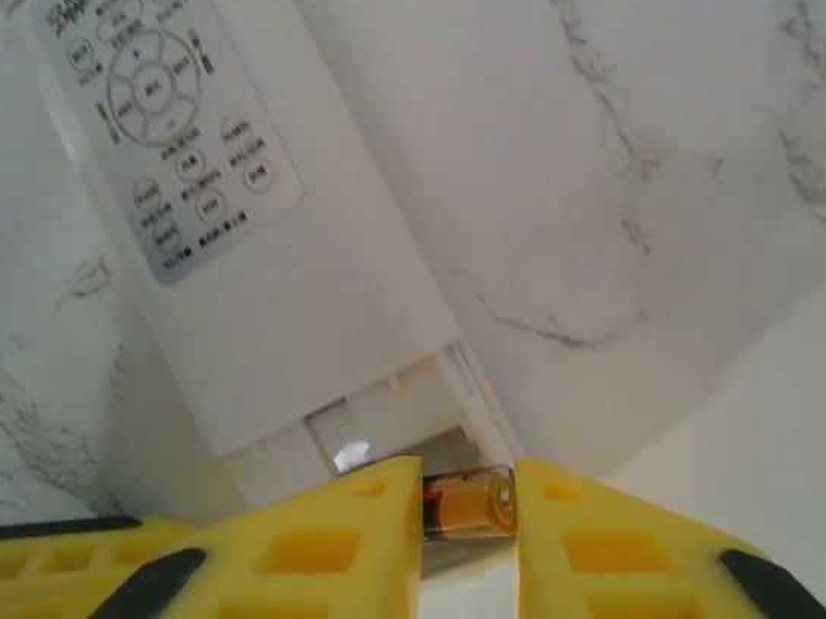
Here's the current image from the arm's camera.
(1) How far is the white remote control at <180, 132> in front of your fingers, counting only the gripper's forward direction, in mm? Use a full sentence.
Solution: To be level with the white remote control at <180, 132>, the gripper must still advance 35 mm.
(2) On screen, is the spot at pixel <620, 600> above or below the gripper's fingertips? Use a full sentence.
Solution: In the image, the spot at pixel <620, 600> is below the gripper's fingertips.
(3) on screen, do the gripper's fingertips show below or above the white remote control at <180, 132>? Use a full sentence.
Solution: In the photo, the gripper's fingertips are below the white remote control at <180, 132>.
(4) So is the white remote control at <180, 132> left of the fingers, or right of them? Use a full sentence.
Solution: To bring the tool in line with the white remote control at <180, 132>, nudge it left.
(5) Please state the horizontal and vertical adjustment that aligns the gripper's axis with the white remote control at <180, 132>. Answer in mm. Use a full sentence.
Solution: It's 51 mm left and 49 mm up in the gripper's frame.
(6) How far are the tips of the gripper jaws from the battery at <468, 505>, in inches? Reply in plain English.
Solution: Straight-line range from the fingertips to the battery at <468, 505>: 0.2 in.
